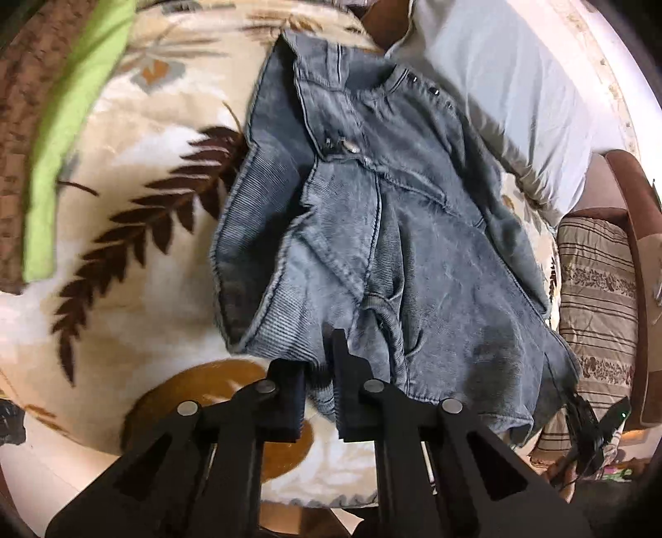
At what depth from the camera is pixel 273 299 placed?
0.100 meters

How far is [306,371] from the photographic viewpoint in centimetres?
9.9

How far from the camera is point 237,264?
0.134 m

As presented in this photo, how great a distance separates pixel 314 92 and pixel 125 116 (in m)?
0.172

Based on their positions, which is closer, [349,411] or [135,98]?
[349,411]

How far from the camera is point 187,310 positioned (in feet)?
0.445

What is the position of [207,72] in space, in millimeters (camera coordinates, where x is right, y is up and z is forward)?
(-109, 195, 176)

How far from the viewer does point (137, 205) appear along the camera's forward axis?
0.436 ft

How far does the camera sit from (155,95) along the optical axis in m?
0.149

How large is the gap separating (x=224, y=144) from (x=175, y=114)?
56mm

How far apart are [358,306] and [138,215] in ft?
0.506

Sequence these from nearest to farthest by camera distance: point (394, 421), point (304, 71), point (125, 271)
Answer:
point (394, 421)
point (125, 271)
point (304, 71)

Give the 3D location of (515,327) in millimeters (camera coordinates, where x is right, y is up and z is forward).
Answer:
(230, -67, 227)

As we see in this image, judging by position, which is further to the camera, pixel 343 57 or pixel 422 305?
pixel 343 57

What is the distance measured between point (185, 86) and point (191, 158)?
0.301 ft

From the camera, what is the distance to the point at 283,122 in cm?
19.0

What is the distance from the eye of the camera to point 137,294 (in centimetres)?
12.4
